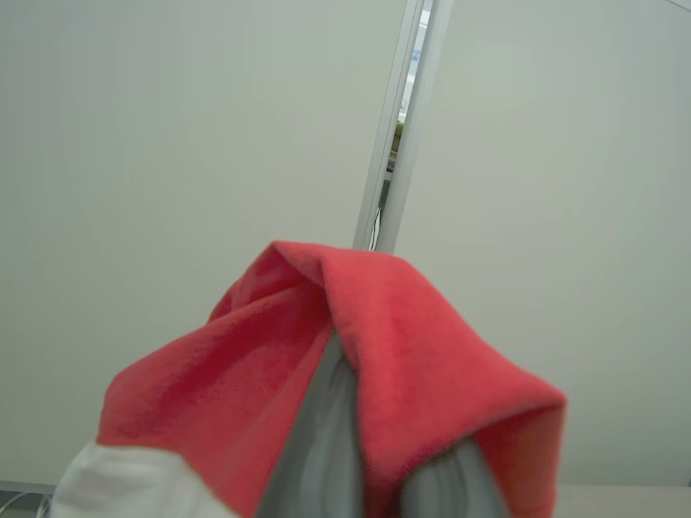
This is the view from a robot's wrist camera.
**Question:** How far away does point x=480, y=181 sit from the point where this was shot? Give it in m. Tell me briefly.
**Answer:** The depth at point x=480, y=181 is 0.643m.

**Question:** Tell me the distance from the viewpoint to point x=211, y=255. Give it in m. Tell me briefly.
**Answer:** The depth of point x=211, y=255 is 0.623m.

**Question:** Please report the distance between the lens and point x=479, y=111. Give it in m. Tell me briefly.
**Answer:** Along the camera's viewing axis, point x=479, y=111 is 0.617m out.

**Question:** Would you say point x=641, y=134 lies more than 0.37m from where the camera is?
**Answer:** Yes.

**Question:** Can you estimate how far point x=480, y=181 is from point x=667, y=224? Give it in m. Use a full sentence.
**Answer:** The actual distance between point x=667, y=224 and point x=480, y=181 is close to 0.468m.

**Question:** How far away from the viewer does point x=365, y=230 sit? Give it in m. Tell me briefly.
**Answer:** Point x=365, y=230 is at a depth of 0.646m.

